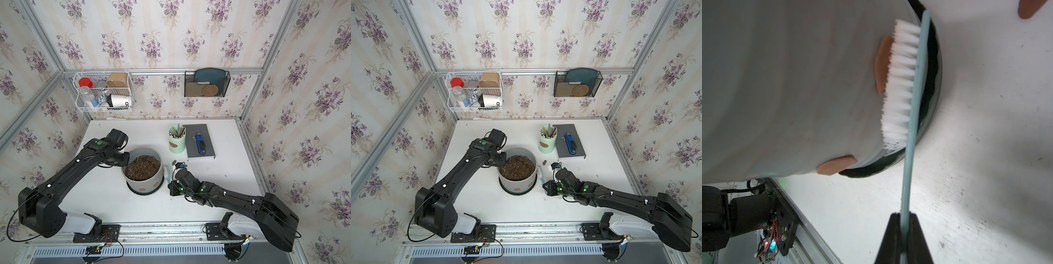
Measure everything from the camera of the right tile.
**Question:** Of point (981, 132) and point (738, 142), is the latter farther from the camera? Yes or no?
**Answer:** no

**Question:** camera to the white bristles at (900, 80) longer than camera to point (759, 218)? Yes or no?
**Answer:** no

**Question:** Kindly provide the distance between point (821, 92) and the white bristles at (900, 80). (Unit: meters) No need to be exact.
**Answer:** 0.04

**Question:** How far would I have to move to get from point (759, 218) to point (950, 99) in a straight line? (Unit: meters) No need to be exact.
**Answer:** 0.39

